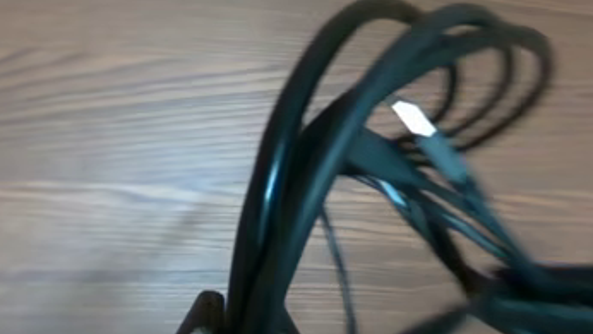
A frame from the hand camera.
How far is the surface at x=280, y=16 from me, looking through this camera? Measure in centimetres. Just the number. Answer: 54.5
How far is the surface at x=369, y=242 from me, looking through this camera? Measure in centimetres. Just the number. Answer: 52.7
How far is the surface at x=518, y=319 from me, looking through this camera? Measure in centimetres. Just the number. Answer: 22.1
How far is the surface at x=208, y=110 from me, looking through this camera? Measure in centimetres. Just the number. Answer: 50.6
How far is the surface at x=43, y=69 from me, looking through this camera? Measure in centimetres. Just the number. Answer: 47.0
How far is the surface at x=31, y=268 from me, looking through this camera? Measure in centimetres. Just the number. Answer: 43.9
